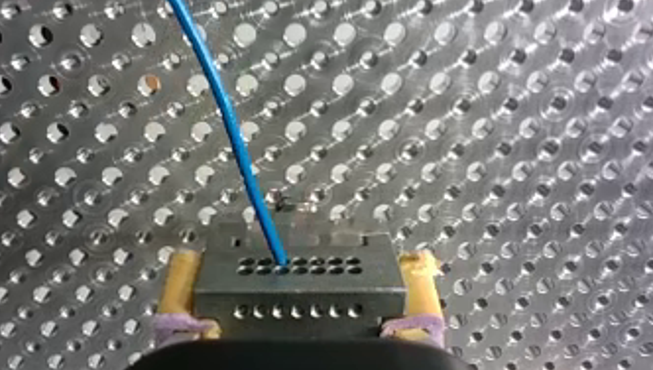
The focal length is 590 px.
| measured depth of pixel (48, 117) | 25.1 centimeters |
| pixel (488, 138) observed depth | 27.7 centimeters |
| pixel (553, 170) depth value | 28.8 centimeters |
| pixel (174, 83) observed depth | 25.1 centimeters |
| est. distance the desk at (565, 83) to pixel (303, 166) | 12.1 centimeters |
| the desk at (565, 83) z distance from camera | 27.0 centimeters |
